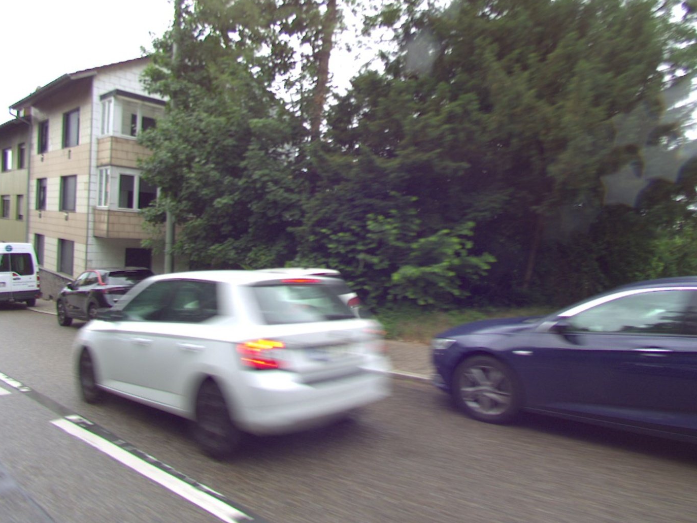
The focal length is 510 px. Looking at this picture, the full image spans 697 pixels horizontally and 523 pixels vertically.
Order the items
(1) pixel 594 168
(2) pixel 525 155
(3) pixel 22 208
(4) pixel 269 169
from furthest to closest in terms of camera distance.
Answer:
1. (3) pixel 22 208
2. (4) pixel 269 169
3. (2) pixel 525 155
4. (1) pixel 594 168

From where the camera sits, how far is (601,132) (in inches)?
394

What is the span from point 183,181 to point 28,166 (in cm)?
1650

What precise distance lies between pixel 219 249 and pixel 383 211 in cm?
536

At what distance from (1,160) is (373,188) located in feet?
102

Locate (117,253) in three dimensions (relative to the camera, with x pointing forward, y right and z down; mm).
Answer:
(20847, -9534, -326)

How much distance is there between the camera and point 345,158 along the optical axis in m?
9.97

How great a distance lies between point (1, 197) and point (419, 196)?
30655 mm

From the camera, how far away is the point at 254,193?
43.6 ft

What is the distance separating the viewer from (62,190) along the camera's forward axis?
22.6m

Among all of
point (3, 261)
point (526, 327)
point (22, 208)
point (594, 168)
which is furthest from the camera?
point (22, 208)

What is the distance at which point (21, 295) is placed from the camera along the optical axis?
19245 millimetres

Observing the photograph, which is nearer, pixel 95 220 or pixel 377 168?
pixel 377 168

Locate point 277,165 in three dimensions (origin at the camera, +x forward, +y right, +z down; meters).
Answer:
(12.80, -1.78, -2.37)

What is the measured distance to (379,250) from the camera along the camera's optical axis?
10983mm

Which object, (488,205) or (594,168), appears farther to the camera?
(488,205)

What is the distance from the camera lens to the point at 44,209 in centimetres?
2411

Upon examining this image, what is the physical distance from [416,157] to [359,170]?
115cm

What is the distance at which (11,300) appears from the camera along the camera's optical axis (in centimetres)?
1898

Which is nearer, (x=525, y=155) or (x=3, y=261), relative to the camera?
(x=525, y=155)

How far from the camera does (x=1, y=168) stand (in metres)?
31.6

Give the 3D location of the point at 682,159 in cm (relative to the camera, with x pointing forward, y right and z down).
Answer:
(1030, 676, -200)

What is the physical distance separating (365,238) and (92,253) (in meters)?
14.3
